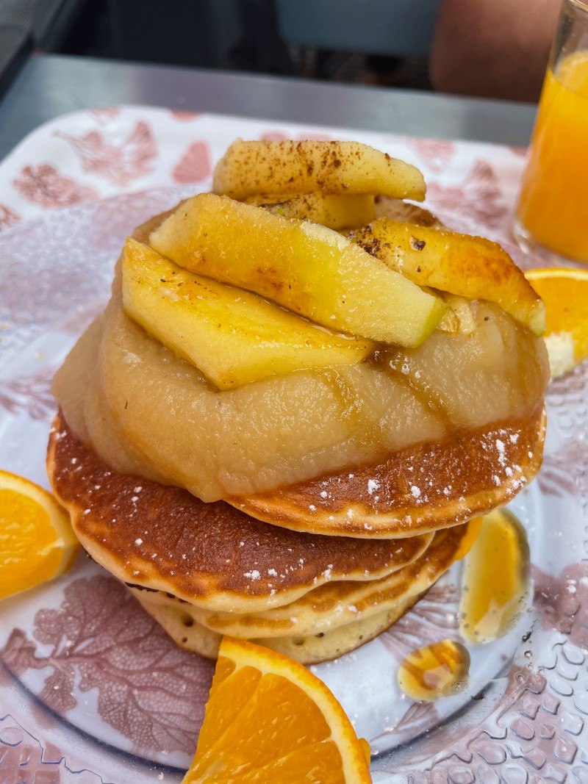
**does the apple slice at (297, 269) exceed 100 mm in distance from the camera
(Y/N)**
Y

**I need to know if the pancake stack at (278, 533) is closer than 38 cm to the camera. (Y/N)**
Y

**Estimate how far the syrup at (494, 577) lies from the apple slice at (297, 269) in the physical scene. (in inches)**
approx. 4.1 in

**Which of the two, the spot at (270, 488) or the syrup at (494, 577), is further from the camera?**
the syrup at (494, 577)

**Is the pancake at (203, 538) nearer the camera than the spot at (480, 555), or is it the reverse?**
the pancake at (203, 538)

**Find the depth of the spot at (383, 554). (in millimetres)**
approx. 239 mm

